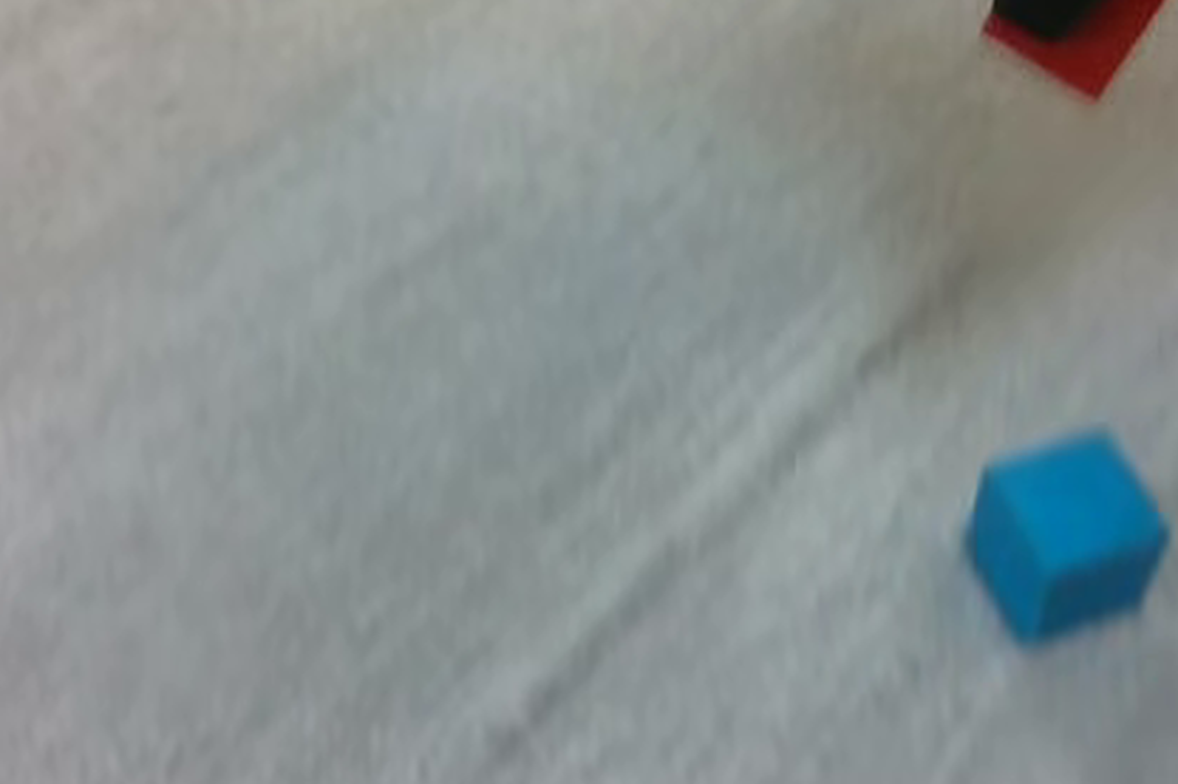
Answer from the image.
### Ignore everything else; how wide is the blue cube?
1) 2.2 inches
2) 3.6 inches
1

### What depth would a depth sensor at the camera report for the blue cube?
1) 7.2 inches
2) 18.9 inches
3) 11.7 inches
2

